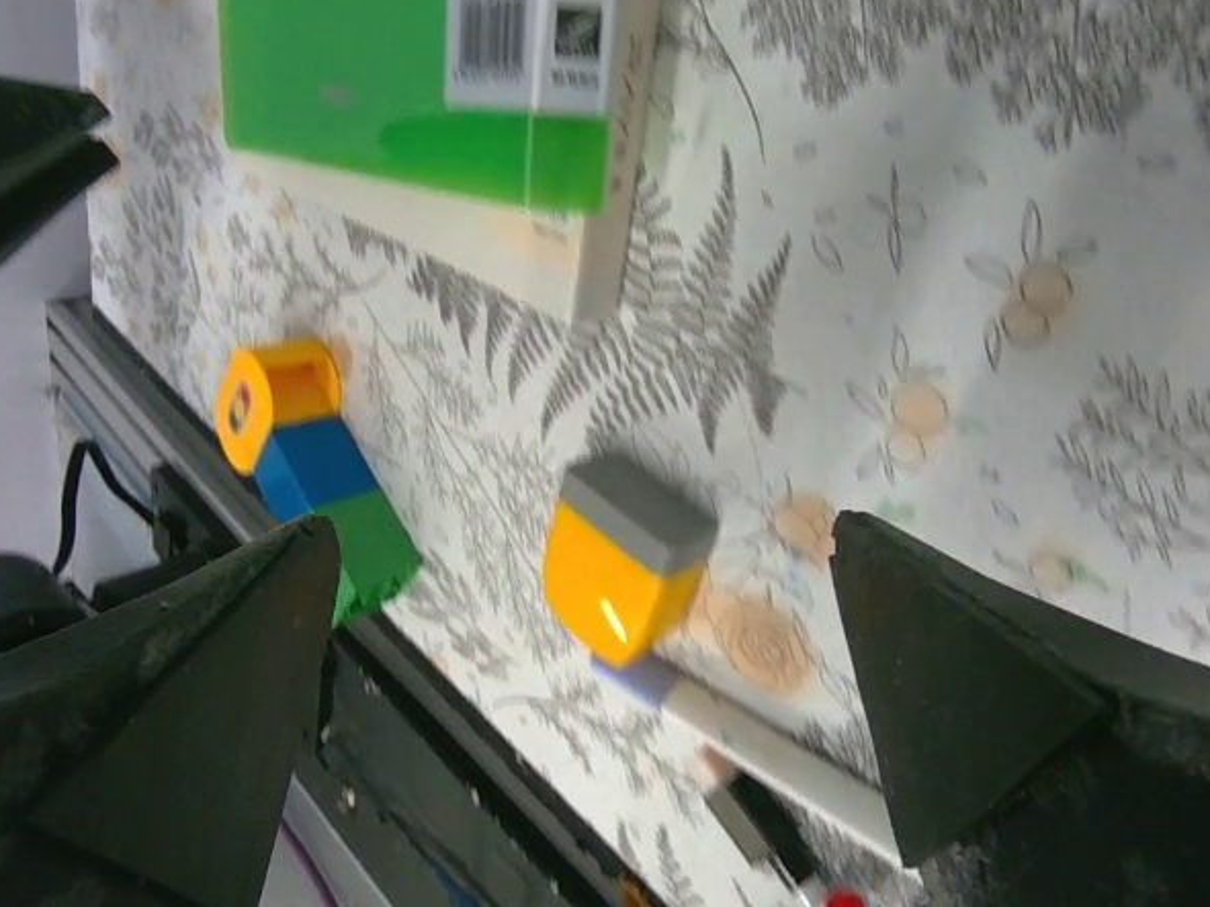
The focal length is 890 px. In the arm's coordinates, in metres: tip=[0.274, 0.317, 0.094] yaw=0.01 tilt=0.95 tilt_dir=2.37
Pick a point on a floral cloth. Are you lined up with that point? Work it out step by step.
Floral cloth: at (1028, 318)
Where the gripper would land, going straight down: (848, 432)
Offset right in the image ≈ 0.038 m
Offset up in the image ≈ 0.031 m
Image right, in the arm's axes = (cos(yaw), sin(yaw)) = (cos(0.01), sin(0.01)) = (1.000, 0.010)
Image up, in the arm's axes = (-sin(yaw), cos(yaw)) = (-0.010, 1.000)
Move = offset right × image right + offset up × image up = 0.038 × (1.000, 0.010) + 0.031 × (-0.010, 1.000) = (0.038, 0.031) m
New position = tip + move = (0.274, 0.317) + (0.038, 0.031) = (0.312, 0.348) m
Distance to move = √(0.038² + 0.031²) = 0.049 m
Lined up (within 0.02 m)? 0.049 ≥ 0.02, so no
